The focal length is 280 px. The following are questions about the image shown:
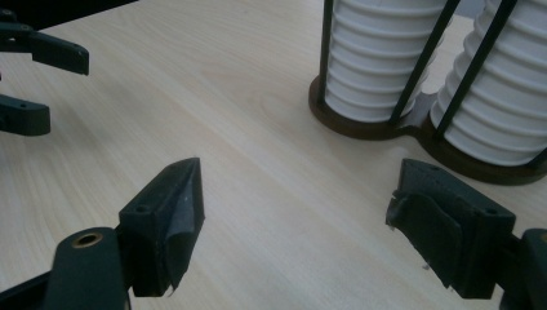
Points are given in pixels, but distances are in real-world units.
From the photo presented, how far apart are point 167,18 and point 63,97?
0.219 meters

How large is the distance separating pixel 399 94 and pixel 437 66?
0.150 meters

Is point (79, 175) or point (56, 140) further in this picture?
point (56, 140)

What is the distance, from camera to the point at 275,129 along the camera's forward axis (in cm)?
25.9

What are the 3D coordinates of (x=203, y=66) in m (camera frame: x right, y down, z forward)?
(-0.085, -0.108, 0.342)

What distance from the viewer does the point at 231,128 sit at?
0.858 feet

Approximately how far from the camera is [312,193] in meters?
0.210

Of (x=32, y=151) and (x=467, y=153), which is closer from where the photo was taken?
(x=467, y=153)

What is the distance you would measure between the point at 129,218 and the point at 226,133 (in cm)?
19.6

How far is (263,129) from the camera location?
259 millimetres

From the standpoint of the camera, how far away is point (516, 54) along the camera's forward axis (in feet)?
0.523

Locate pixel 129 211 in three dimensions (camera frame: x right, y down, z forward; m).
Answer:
(-0.033, 0.013, 0.065)

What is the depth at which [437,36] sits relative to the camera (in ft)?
0.593

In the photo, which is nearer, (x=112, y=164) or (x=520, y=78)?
(x=520, y=78)

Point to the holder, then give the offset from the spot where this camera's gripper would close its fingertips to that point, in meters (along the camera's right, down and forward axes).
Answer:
[361, 127], offset (0.067, -0.030, 0.126)

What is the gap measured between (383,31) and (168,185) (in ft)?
0.565

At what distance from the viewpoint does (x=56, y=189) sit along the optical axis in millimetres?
219

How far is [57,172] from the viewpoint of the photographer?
230mm
